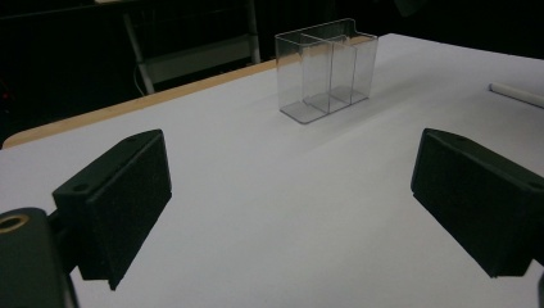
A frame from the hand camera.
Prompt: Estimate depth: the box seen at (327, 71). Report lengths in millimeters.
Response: 344 mm from the camera.

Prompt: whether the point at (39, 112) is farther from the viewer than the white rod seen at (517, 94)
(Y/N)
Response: Y

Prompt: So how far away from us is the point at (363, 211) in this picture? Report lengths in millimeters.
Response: That's 243 mm.

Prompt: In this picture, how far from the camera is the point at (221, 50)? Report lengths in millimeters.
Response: Depth: 1885 mm.

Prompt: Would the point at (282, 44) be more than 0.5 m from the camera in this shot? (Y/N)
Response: N

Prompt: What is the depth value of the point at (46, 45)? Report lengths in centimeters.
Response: Roughly 163.5 cm from the viewpoint.

